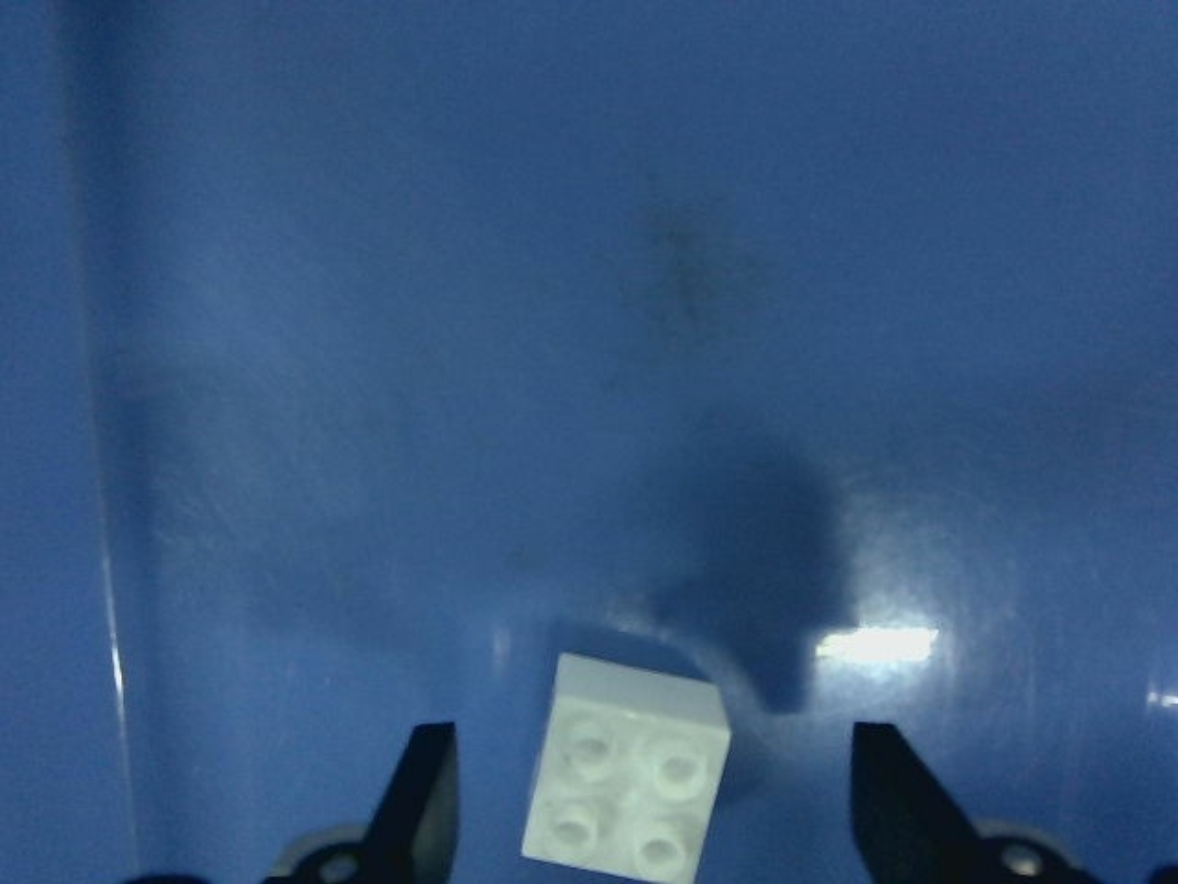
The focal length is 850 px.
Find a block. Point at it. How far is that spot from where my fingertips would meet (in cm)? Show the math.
Where the fingertips would meet: pixel (660, 751), depth ≈ 16.0 cm
Block: pixel (635, 741), depth ≈ 15.8 cm
Forward = object depth - fingertip depth = 15.8 - 16.0 = -0.2 cm
Right of the fingertips ≈ -0.5 cm
Down from the fingertips ≈ -0.3 cm
Straight-line distance = √(forward² + right² + down²) = √((-0.2)² + (-0.5)² + (-0.3)²) = 0.6 cm
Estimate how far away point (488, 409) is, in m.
0.166
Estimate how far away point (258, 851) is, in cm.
18.2
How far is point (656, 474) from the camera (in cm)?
16.9
